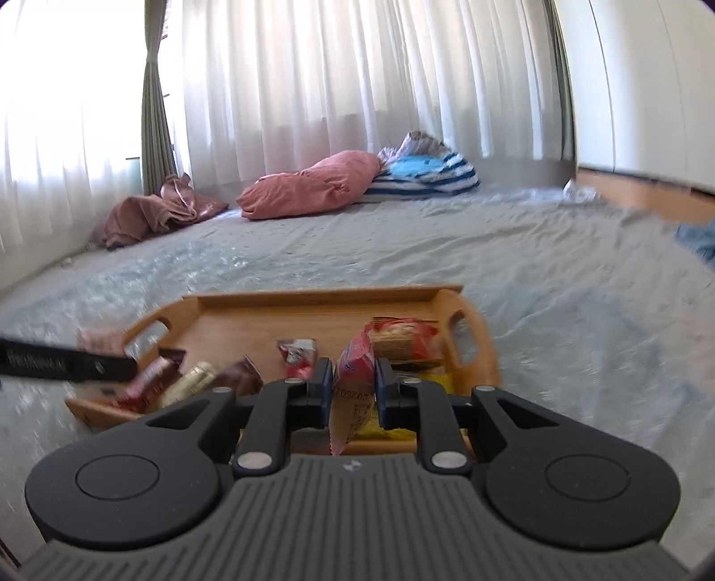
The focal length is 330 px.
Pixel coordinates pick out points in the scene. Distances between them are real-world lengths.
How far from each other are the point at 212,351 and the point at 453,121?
62.64 inches

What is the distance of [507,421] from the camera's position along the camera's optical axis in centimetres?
6.8

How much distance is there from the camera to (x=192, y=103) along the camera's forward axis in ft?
5.071

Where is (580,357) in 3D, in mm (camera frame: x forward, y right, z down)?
(252, 210, 67)

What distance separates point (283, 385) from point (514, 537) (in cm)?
7.3

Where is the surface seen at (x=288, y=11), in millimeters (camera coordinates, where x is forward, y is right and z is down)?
(1332, -355, -1477)

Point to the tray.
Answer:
(474, 340)

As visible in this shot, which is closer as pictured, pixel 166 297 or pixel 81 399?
pixel 81 399

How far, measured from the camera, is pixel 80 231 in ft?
3.820

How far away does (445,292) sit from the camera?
1.224ft

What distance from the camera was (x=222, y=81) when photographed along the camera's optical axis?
59.14 inches

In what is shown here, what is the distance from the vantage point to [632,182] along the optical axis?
2.833 feet

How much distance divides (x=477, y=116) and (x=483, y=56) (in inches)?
13.53

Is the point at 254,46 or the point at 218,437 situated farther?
the point at 254,46

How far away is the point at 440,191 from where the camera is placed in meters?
1.242

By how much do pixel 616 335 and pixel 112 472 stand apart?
391 mm

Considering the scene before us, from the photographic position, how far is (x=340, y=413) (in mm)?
123

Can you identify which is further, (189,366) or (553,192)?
(553,192)
